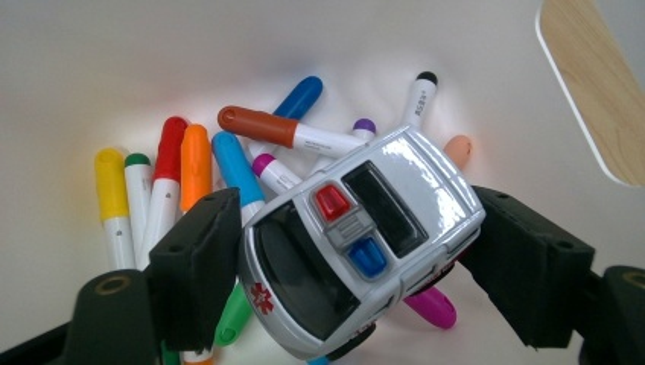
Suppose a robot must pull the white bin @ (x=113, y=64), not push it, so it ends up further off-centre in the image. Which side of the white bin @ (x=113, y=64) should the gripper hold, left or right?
left

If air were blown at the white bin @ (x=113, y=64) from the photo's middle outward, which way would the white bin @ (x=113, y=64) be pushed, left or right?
left

